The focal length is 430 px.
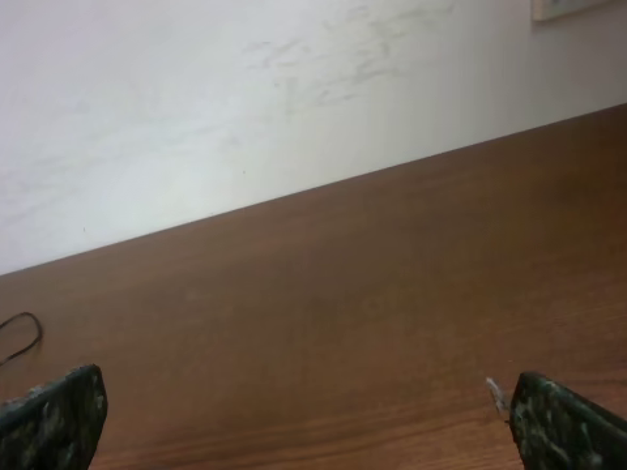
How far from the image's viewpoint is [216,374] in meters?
0.35

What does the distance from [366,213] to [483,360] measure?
0.853ft

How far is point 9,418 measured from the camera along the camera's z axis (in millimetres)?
66

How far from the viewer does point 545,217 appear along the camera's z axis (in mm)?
417

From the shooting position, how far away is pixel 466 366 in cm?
29.5

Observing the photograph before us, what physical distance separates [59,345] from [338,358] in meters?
0.32

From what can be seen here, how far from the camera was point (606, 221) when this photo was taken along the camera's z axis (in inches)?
15.30

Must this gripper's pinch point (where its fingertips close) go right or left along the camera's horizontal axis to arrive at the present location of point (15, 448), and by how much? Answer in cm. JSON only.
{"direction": "left", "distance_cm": 4.7}

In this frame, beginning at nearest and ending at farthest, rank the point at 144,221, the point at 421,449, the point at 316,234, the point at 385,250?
the point at 421,449, the point at 385,250, the point at 316,234, the point at 144,221

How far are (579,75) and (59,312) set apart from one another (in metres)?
0.74

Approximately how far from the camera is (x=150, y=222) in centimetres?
64.4

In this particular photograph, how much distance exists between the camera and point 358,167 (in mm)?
621

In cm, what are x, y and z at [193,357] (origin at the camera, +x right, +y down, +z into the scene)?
(-10.7, 11.0, 38.0)

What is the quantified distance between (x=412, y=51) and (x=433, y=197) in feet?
0.65

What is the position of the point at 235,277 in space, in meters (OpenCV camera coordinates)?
(-0.087, 0.048, 0.477)

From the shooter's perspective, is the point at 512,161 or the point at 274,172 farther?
the point at 274,172

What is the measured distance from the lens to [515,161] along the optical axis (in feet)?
1.76

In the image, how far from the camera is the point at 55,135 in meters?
0.57

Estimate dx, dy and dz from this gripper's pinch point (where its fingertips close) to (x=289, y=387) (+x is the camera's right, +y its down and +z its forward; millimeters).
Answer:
(-18, 81, 226)

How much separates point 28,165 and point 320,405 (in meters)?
0.55

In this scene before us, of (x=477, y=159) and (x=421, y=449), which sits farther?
(x=477, y=159)

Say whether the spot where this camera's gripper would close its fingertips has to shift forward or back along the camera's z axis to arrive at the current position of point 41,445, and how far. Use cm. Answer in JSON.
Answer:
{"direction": "back", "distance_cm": 2.2}

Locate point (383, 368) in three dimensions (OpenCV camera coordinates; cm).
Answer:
(5.2, 9.9, 31.2)

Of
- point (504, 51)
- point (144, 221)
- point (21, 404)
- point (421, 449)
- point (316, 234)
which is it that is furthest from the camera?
point (144, 221)

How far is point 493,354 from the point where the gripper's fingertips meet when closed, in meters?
0.24

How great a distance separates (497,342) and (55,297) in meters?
0.53

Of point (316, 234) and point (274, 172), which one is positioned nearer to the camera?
point (316, 234)
